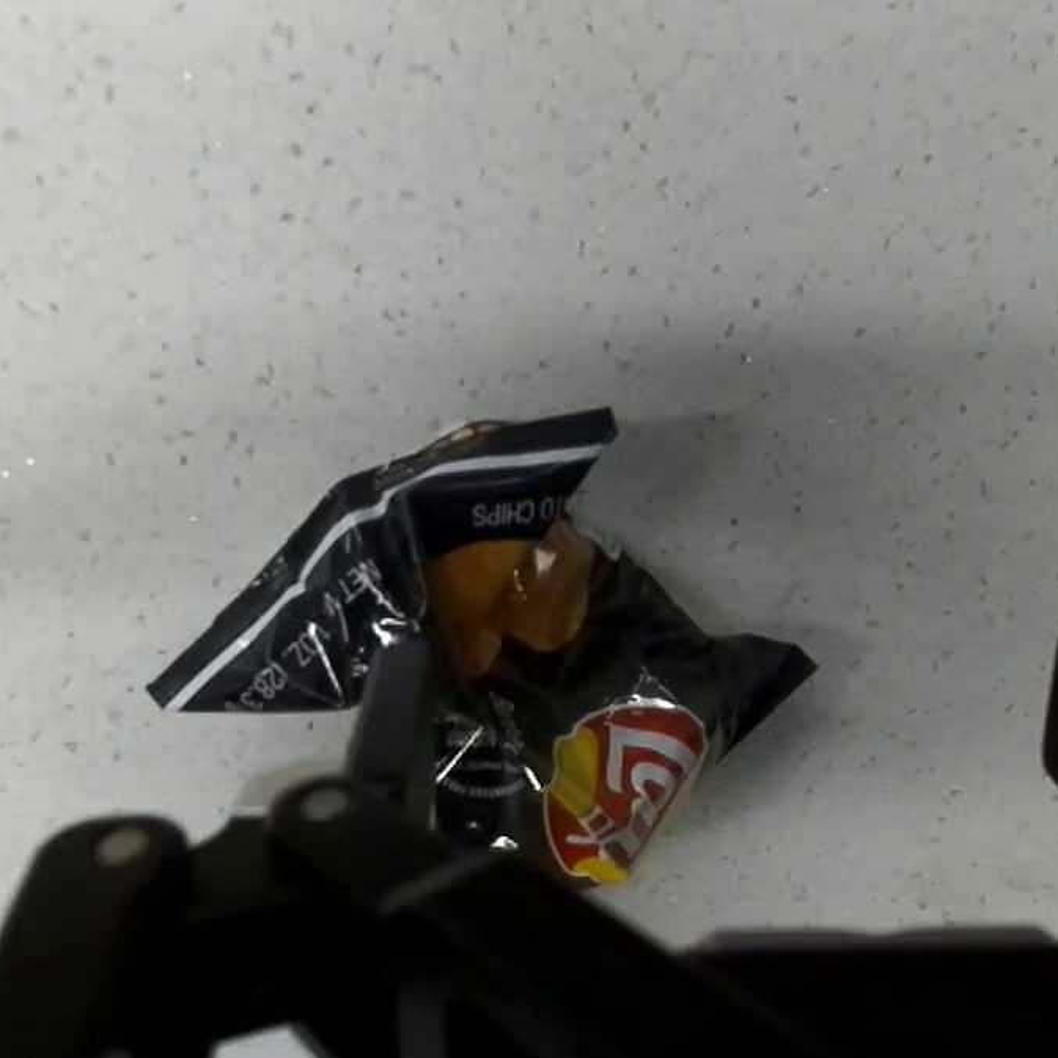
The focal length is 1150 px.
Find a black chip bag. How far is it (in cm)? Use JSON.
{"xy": [601, 697], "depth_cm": 28.8}
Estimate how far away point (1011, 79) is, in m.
0.291
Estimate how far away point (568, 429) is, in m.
0.260
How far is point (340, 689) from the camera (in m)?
0.251
